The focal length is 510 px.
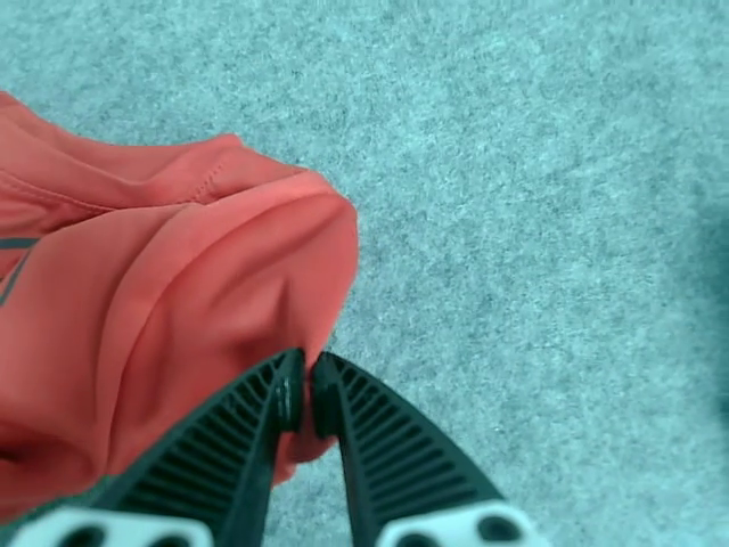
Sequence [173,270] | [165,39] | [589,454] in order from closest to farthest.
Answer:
[173,270] < [589,454] < [165,39]

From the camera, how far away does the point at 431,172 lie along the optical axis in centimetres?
21.8

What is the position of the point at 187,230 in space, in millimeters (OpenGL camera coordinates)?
(-53, 12, -147)

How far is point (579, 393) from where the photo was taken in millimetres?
194

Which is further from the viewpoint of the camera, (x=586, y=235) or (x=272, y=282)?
(x=586, y=235)

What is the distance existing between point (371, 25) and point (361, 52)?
0.015 m

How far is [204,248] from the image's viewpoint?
14.8cm

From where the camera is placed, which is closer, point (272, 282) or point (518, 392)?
point (272, 282)

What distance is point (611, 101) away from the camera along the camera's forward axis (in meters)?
0.218

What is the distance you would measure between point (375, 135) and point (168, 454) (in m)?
0.168

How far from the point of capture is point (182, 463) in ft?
0.288

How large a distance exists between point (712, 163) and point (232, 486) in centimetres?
21.7

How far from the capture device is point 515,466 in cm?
19.0

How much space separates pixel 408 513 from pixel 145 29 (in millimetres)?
262

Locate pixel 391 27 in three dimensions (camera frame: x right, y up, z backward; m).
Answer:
(0.008, 0.112, -0.236)

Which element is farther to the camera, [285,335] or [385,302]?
[385,302]

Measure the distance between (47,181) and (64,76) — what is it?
93 mm

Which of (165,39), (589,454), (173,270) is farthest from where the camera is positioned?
(165,39)

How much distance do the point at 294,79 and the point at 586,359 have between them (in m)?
0.173

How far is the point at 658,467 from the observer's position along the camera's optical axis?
7.35 inches

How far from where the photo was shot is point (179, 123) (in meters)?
0.239

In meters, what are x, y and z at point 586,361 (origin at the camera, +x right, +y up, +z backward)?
(0.081, -0.033, -0.196)

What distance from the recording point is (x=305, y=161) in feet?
0.738
